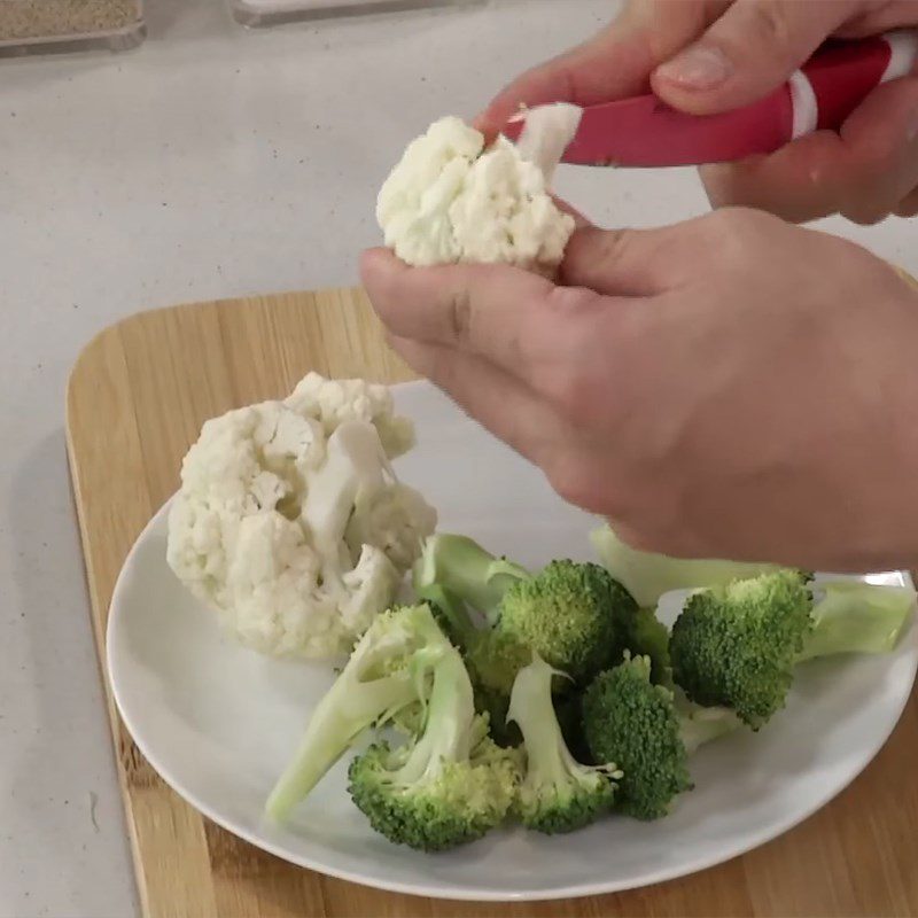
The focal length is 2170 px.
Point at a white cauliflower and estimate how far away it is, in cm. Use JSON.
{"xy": [300, 518], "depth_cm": 69.2}
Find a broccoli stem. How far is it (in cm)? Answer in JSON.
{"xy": [663, 569], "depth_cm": 69.7}
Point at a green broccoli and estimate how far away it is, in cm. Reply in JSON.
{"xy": [531, 603], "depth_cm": 67.0}
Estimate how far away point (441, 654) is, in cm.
65.9
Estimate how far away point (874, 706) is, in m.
0.683
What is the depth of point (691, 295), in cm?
54.9
